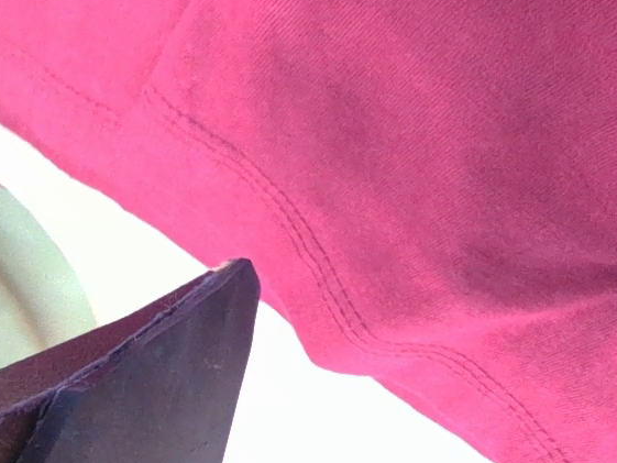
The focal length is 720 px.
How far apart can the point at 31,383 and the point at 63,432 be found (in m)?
0.011

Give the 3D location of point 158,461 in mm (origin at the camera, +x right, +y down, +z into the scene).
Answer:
(-20, 33, 110)

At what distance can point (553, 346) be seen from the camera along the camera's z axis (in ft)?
0.522

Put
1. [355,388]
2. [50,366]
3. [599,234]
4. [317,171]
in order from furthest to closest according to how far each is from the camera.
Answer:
[355,388] → [317,171] → [599,234] → [50,366]

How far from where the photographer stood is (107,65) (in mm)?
199

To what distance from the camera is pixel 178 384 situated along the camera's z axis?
11.6 cm

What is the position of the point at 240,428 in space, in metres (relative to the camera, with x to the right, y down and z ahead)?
(-0.023, 0.073, 0.279)

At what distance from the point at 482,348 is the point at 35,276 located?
0.544 ft

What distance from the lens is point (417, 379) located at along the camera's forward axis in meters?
0.186

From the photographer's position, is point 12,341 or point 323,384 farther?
point 12,341

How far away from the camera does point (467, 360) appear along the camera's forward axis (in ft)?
0.570

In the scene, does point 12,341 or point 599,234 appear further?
point 12,341

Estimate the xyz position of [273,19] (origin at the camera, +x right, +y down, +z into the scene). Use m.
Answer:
(-0.007, -0.045, 0.154)

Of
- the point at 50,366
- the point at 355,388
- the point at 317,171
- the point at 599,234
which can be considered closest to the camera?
the point at 50,366

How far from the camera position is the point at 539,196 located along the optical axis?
5.48 inches

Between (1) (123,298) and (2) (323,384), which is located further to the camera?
(1) (123,298)

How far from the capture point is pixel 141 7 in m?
0.185

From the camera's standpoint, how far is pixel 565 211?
13.8cm

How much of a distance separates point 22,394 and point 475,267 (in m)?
0.095

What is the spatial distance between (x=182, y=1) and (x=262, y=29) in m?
0.029

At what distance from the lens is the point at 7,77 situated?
0.738ft

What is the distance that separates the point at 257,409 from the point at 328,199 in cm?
11.9

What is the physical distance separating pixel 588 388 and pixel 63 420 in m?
0.118
